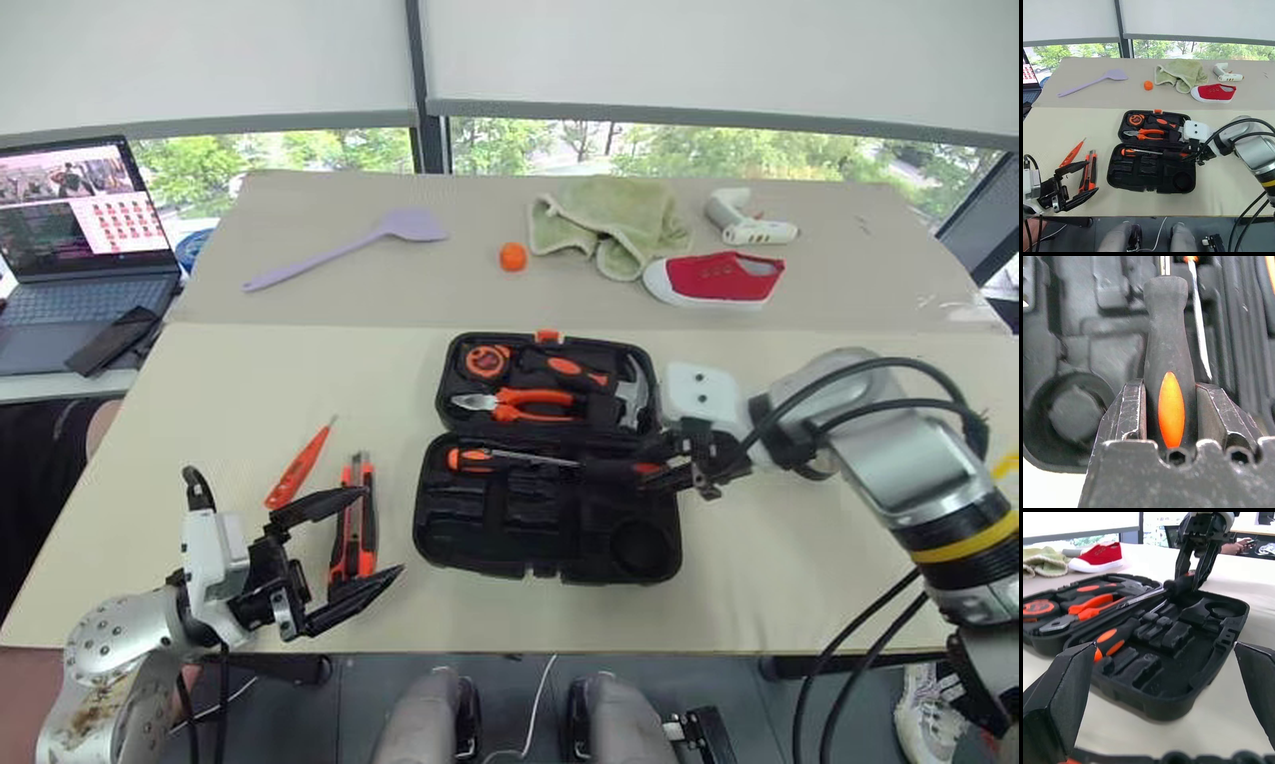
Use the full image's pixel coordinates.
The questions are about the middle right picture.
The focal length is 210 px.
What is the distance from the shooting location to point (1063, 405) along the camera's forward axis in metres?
0.130

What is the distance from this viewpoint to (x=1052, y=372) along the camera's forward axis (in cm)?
13.1

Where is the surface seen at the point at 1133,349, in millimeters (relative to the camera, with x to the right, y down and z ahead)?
(-9, -20, 129)

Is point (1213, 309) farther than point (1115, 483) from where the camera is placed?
Yes

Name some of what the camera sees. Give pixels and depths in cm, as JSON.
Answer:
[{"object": "screwdriver", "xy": [1167, 345], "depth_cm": 8.9}]

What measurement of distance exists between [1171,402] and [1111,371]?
56mm

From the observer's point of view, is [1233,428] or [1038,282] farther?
[1038,282]

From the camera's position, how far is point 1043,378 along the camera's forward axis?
0.426 ft

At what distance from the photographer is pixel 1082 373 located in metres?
0.132

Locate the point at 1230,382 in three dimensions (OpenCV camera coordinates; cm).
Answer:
(4.9, 0.0, 12.2)

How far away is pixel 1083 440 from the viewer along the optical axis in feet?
0.406

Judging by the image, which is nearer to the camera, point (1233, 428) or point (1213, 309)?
point (1233, 428)

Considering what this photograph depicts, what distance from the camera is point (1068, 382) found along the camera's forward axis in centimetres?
13.3

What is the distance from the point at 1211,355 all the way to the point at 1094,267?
0.099 metres

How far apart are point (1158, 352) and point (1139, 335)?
47 mm

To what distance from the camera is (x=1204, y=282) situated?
133 mm

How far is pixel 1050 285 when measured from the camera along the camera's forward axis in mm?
144

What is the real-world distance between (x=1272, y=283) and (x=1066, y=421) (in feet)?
0.510
